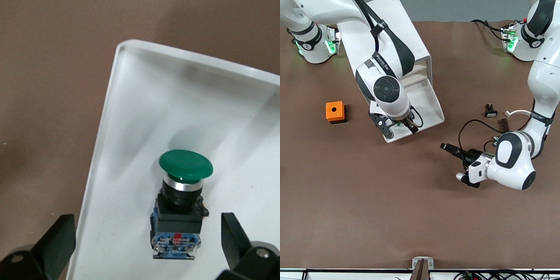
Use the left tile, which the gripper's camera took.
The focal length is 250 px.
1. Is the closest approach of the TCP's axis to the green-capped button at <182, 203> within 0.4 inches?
no
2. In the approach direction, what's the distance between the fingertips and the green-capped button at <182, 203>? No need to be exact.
0.01 metres
